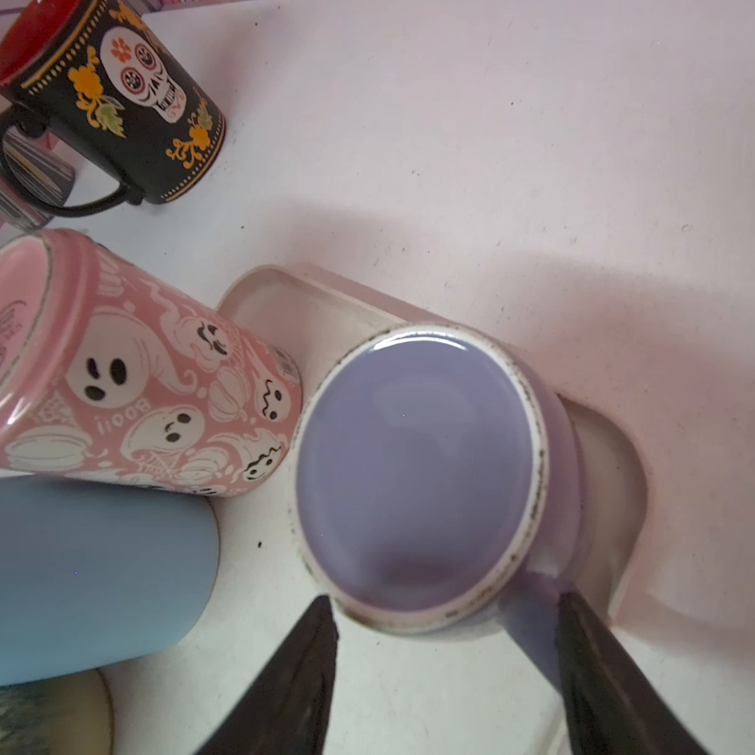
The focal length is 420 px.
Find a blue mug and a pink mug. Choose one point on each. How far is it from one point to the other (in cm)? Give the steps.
Blue mug: at (24, 577), depth ≈ 15.3 cm
Pink mug: at (87, 375), depth ≈ 14.3 cm
Difference across the image ≈ 7.6 cm
Depth difference = 15.3 − 14.3 = 1.0 cm
Distance = √(difference across the image² + depth difference²) = √(7.6² + 1.0²) = 7.7 cm
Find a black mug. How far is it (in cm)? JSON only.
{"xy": [91, 82], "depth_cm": 28.5}
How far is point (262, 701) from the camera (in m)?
0.065
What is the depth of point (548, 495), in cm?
9.4
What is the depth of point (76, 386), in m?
0.141
